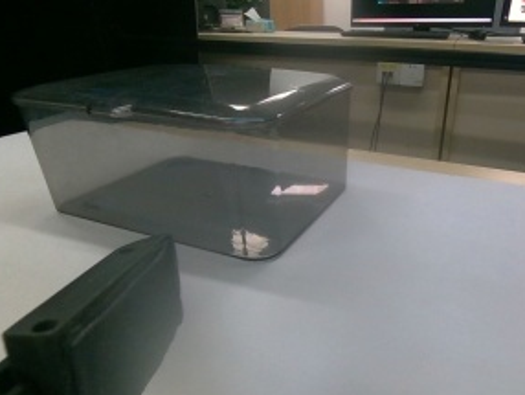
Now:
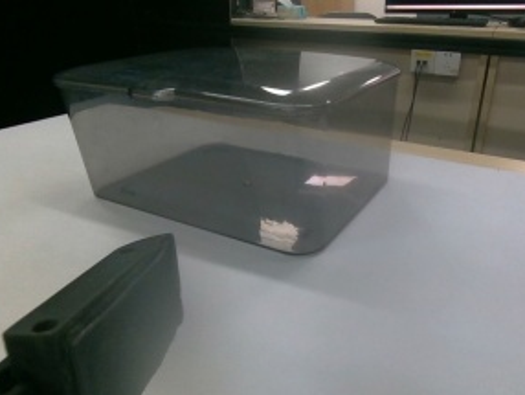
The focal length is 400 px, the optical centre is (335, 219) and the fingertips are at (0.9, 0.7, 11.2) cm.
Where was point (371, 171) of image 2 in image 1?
[329, 180]
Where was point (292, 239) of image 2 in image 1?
[249, 245]
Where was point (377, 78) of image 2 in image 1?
[330, 91]
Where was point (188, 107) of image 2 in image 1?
[150, 122]
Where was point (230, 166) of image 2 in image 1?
[190, 178]
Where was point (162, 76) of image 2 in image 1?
[121, 93]
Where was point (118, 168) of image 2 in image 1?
[81, 183]
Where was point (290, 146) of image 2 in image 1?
[249, 157]
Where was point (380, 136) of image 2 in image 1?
[337, 146]
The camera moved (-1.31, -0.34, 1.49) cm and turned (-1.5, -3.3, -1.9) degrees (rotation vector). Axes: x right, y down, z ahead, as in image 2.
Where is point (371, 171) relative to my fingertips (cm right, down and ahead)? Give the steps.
In image 1: (329, 180)
Lens distortion: small
Corrected for the turn = (329, 180) rotated by (1.5, 3.3, 1.9) degrees = (354, 170)
Parallax in x = 354 − 371 = -17 px
Pixels from centre = 354 − 335 = 19 px
Depth = (focal length × move right − pixels from centre × move ahead) / parallax = (400 × (-1.31) − 19 × 1.49) / (-17) = (-524 − 28.31) / (-17) = -552.31 / (-17) = 32.5 cm
Right of the camera = (x − centre x) × depth / focal length = (371 − 335) × 32.5 / 400 = 2.9 cm
Down from the camera = (y − centre y) × depth / focal length = (171 − 219) × 32.5 / 400 = -3.9 cm
From the fingertips = (right, down, depth) − fingertips = (2.9, -3.9, 32.5) − (0.9, 0.7, 11.2) = (2.0, -4.6, 21.3) cm
If I closed now, would that point be between the fingertips? no
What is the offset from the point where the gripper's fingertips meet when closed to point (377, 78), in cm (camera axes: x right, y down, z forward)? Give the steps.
In image 1: (330, 91)
Lens distortion: small
Corrected for the turn = (330, 91) rotated by (1.5, 3.3, 1.9) degrees = (358, 79)
Parallax in x = 358 − 377 = -19 px
Pixels from centre = 358 − 335 = 23 px
Depth = (focal length × move right − pixels from centre × move ahead) / parallax = (400 × (-1.31) − 23 × 1.49) / (-19) = (-524 − 34.27) / (-19) = -558.27 / (-19) = 29.4 cm
Right of the camera = (x − centre x) × depth / focal length = (377 − 335) × 29.4 / 400 = 3.1 cm
Down from the camera = (y − centre y) × depth / focal length = (78 − 219) × 29.4 / 400 = -10.4 cm
From the fingertips = (right, down, depth) − fingertips = (3.1, -10.4, 29.4) − (0.9, 0.7, 11.2) = (2.2, -11.1, 18.2) cm
If I closed now, would that point be between the fingertips? no
